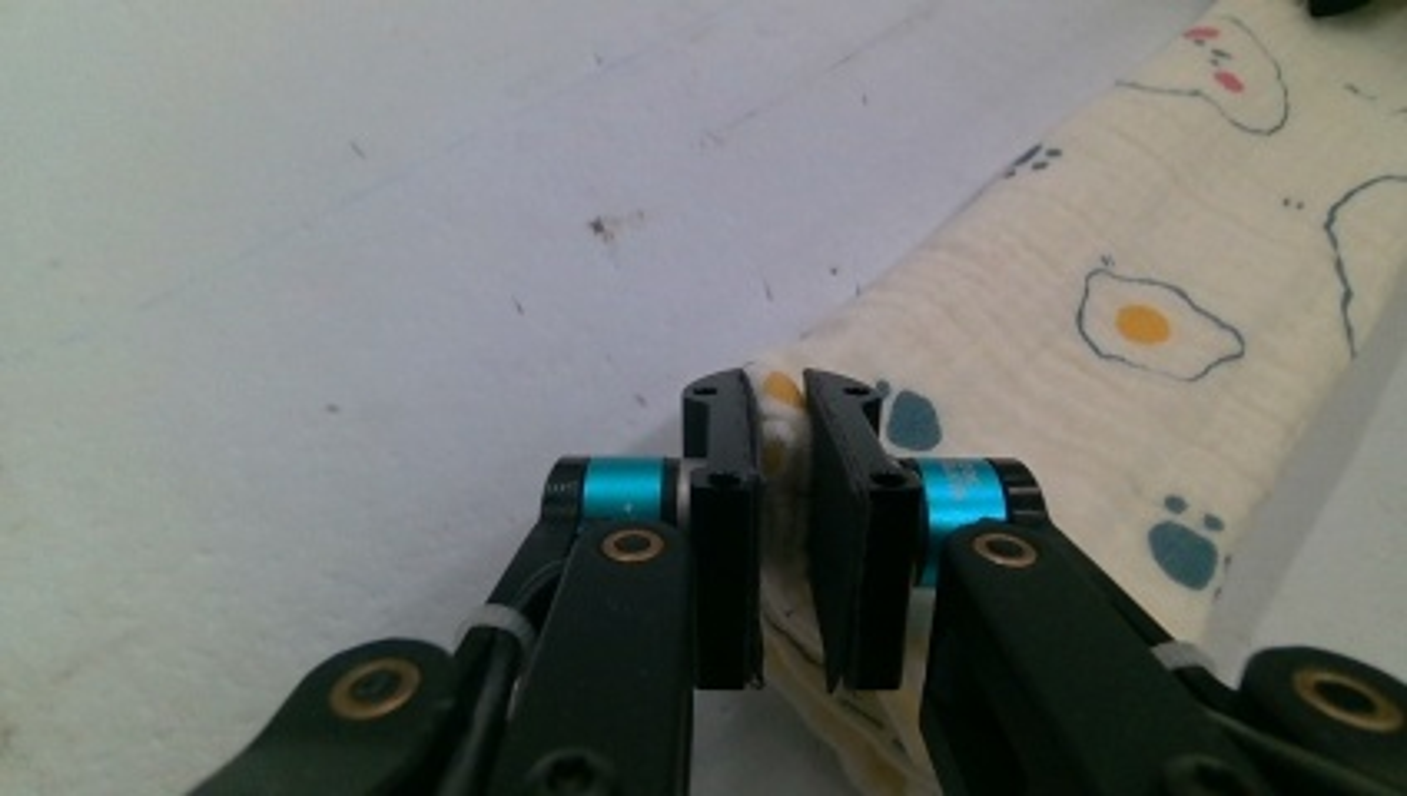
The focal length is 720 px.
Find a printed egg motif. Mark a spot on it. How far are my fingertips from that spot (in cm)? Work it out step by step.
Where the fingertips would meet: pixel (765, 445), depth: about 11.4 cm
Printed egg motif: pixel (1146, 326), depth: about 13.7 cm
Ahead = object depth - fingertip depth = 13.7 - 11.4 = 2.3 cm
Right of the fingertips: about 7.5 cm
Down from the fingertips: about -2.1 cm
Straight-line distance = sqrt(ahead^2 + right^2 + down^2) = sqrt(2.3^2 + 7.5^2 + (-2.1)^2) = 8.1 cm
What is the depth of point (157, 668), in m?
0.105
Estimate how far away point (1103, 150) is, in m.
0.167
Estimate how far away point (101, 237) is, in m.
0.142
